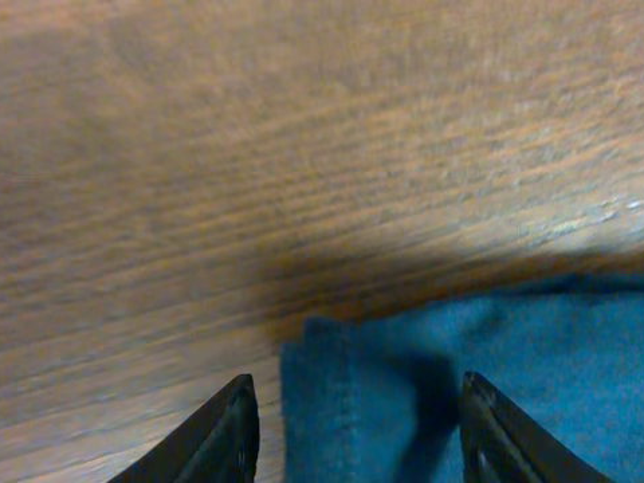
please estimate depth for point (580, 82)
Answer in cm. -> 11.5
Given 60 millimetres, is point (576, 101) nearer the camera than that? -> no
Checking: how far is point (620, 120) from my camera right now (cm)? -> 11.6
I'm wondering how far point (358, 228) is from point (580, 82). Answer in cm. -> 7.5
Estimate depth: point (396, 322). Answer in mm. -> 116
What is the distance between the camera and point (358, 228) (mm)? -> 114
